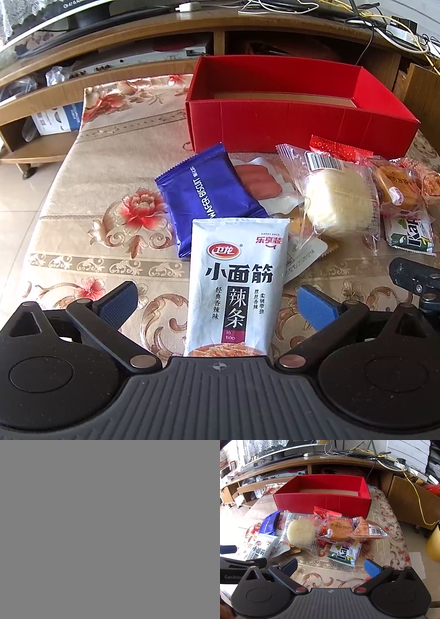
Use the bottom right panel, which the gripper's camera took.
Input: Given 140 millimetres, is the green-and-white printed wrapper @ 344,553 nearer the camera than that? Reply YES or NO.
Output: NO
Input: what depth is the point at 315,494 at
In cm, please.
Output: approximately 24.1 centimetres
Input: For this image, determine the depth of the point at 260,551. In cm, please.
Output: approximately 17.9 centimetres
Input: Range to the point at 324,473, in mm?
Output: approximately 458 millimetres
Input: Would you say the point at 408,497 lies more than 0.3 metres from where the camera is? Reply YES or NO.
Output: YES
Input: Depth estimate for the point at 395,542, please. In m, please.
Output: approximately 0.228 metres
